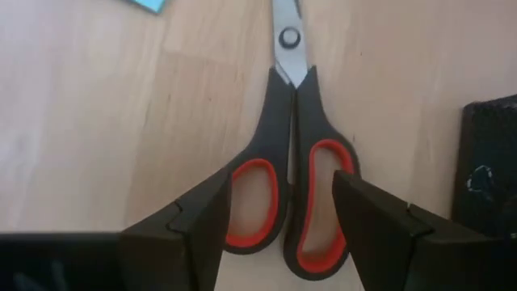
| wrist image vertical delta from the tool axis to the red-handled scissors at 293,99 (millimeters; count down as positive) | -30 |
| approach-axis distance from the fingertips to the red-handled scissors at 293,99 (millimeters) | 34 |
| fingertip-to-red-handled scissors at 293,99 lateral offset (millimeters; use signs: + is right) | 7 |
